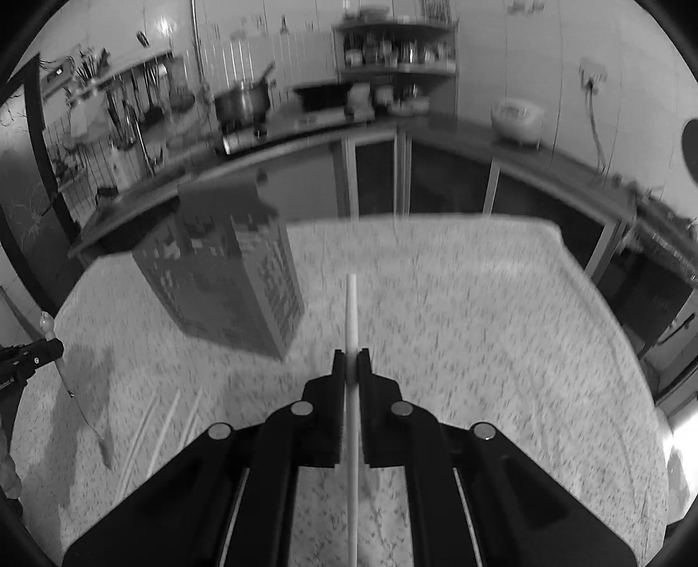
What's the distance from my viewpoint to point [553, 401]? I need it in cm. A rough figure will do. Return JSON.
{"answer_cm": 19}
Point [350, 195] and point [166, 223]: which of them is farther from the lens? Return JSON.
{"answer": "point [350, 195]"}
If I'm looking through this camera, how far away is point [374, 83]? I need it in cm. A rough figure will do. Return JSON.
{"answer_cm": 136}
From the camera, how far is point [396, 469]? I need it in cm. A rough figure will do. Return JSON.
{"answer_cm": 18}
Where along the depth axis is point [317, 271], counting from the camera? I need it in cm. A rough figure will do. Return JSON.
{"answer_cm": 35}
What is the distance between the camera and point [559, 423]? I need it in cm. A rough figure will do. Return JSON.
{"answer_cm": 17}
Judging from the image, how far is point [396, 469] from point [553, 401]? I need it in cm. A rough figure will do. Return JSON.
{"answer_cm": 17}
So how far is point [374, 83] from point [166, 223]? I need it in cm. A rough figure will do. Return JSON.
{"answer_cm": 171}
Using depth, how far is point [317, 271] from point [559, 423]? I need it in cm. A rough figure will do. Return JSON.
{"answer_cm": 34}
